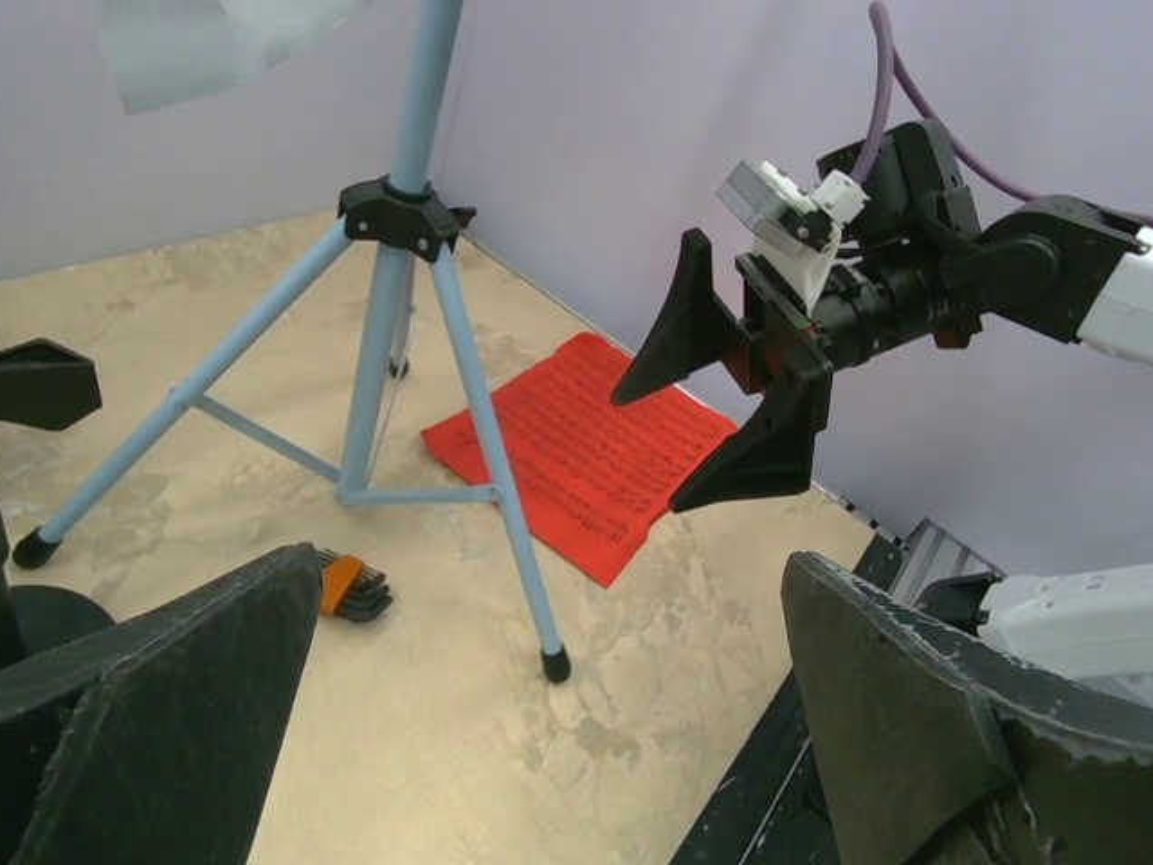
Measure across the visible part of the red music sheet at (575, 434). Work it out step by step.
True size ≈ 20.2 cm
Opposite edges: (509, 382), (668, 506)
Size in pixels = √((668 - 509)² + (506 - 382)²) = 202 px
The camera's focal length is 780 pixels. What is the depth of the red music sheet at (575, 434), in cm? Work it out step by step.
Depth = focal length × true size / size in pixels = 780 × 20.2 / 202 = 78.0 cm
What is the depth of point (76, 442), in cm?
56.2
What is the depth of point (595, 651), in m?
0.577
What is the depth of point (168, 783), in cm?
9.3
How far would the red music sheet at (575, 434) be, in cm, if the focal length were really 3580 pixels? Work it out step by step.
Depth = focal length × true size / size in pixels = 3580 × 20.2 / 202 = 358.0 cm
